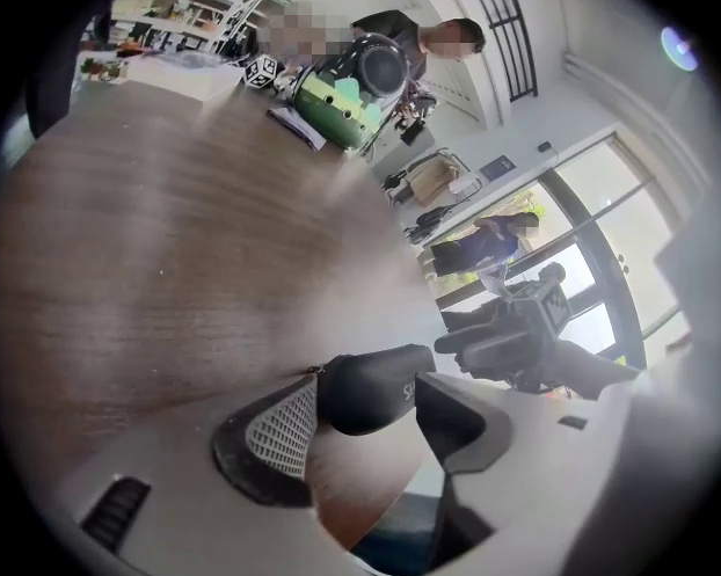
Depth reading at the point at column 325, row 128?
44.3 centimetres

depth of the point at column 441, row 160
203.3 centimetres

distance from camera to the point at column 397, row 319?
29.9 centimetres

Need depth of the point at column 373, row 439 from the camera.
15.2 centimetres

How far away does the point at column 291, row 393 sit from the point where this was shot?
8.1 centimetres

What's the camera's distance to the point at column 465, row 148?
211.2 centimetres

